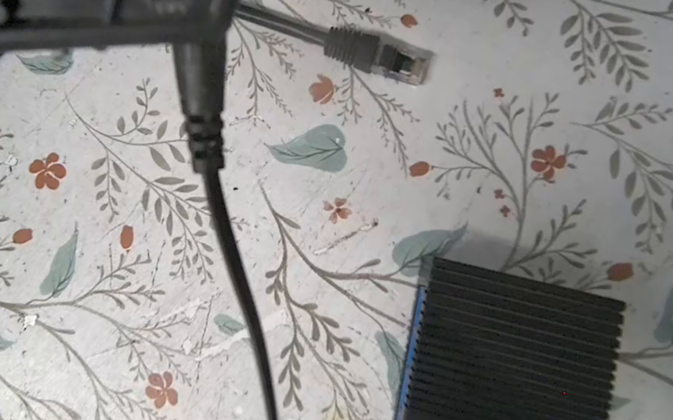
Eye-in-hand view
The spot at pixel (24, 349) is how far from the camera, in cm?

22.4 centimeters

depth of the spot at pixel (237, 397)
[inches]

8.7 inches

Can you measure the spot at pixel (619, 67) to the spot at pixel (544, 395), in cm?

12.9 centimeters

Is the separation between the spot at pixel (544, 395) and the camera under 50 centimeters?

yes

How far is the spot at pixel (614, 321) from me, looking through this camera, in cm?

19.5 centimeters

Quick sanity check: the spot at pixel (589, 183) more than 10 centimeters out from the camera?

yes

